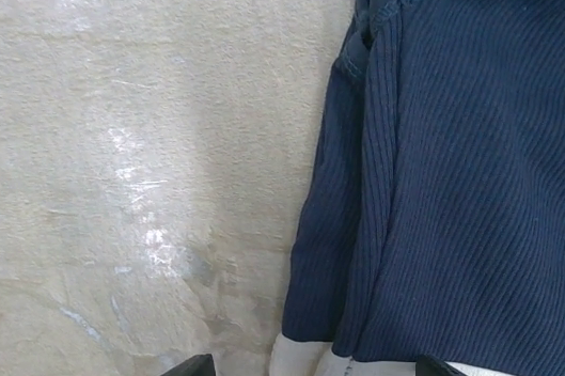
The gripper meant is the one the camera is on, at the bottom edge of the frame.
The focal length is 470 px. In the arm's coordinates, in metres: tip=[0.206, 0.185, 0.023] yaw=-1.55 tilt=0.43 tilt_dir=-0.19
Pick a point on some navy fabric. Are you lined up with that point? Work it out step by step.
Navy fabric: at (537, 188)
Going straight down, the gripper lands at: (311, 349)
Gap right in the picture ≈ 0.072 m
Gap up in the picture ≈ 0.052 m
Picture right, in the arm's axes = (cos(yaw), sin(yaw)) = (cos(-1.55), sin(-1.55)) = (0.021, -1.000)
Picture up, in the arm's axes = (-sin(yaw), cos(yaw)) = (1.000, 0.021)
Move = gap right · picture right + gap up · picture up = 0.072 · (0.021, -1.000) + 0.052 · (1.000, 0.021) = (0.054, -0.071) m
Goal = tip + move = (0.206, 0.185) + (0.054, -0.071) = (0.260, 0.114) m
Length of the move = √(0.054² + (-0.071)²) = 0.089 m
Lined up (within 0.02 m)? 0.089 ≥ 0.02, so no
